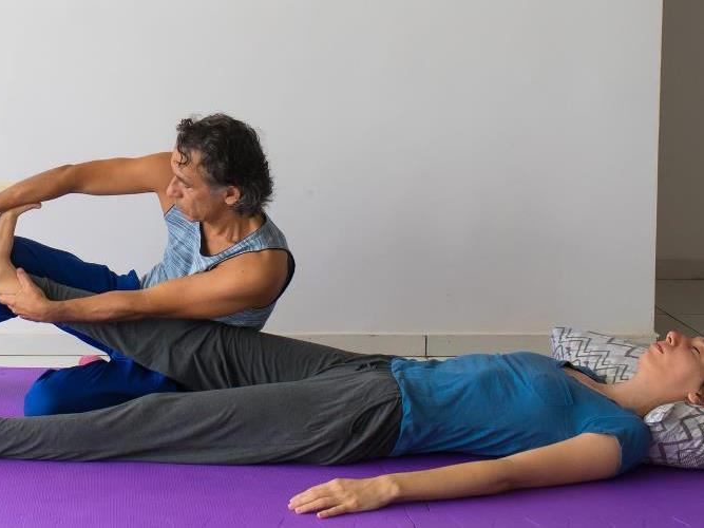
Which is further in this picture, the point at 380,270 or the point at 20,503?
the point at 380,270

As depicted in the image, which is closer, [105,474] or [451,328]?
[105,474]

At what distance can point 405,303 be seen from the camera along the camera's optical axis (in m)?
4.14

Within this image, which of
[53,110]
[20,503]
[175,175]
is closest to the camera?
[20,503]

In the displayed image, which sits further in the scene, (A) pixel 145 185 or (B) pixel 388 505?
(A) pixel 145 185

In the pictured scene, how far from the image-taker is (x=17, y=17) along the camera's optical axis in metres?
3.80

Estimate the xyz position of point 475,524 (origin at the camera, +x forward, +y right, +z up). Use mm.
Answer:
(2340, 247, -520)

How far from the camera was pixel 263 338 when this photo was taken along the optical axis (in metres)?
2.90

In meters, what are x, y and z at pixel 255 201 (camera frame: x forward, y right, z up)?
(2.79, -0.23, 0.15)

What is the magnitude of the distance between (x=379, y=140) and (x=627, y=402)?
5.14 ft

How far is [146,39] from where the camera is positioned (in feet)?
12.7

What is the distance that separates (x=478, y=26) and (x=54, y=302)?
76.4 inches

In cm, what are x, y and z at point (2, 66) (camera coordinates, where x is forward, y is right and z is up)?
(383, -115, 65)

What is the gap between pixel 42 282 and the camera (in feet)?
9.17

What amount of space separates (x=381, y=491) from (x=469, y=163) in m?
1.92

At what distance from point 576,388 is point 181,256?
1.04 metres

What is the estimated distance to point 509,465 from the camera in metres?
2.44

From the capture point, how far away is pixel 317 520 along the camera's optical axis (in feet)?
7.63

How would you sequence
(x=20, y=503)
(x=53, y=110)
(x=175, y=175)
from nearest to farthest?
(x=20, y=503)
(x=175, y=175)
(x=53, y=110)

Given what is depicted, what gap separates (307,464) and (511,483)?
0.46 m

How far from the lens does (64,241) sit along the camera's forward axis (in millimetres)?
3953

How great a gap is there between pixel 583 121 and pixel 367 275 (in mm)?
928

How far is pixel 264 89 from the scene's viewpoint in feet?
12.9
